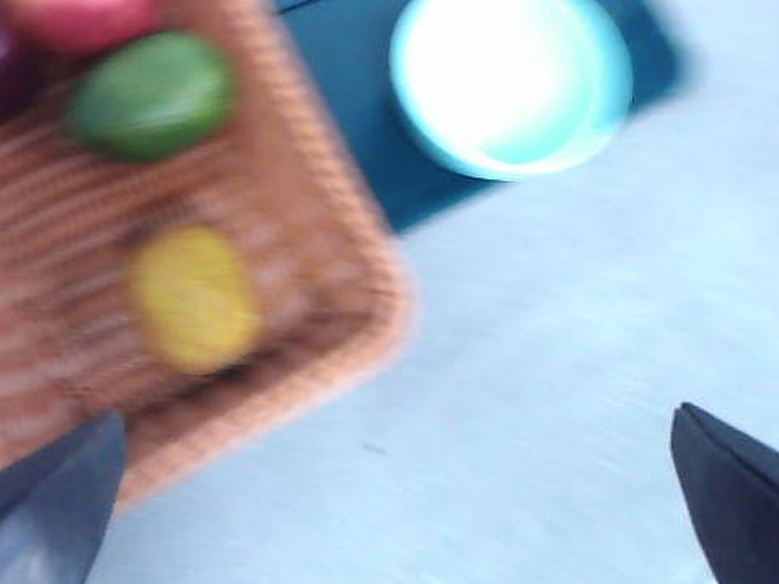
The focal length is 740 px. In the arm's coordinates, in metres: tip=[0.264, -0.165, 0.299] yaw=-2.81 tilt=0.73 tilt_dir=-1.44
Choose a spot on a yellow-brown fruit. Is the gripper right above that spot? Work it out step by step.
Yellow-brown fruit: pixel (196, 296)
Going straight down, the gripper lands at: (310, 496)
Error right in the picture ≈ -0.060 m
Error up in the picture ≈ 0.085 m
Picture right, in the arm's axes = (cos(yaw), sin(yaw)) = (cos(-2.81), sin(-2.81)) = (-0.946, -0.326)
Picture up, in the arm's axes = (-sin(yaw), cos(yaw)) = (0.326, -0.946)
Move = error right * picture right + error up * picture up = -0.060 * (-0.946, -0.326) + 0.085 * (0.326, -0.946) = (0.084, -0.061) m
New position = tip + move = (0.264, -0.165) + (0.084, -0.061) = (0.348, -0.226) m
Distance to move = sqrt(0.084^2 + (-0.061)^2) = 0.104 m
Lined up (within 0.02 m)? 0.104 >= 0.02, so no
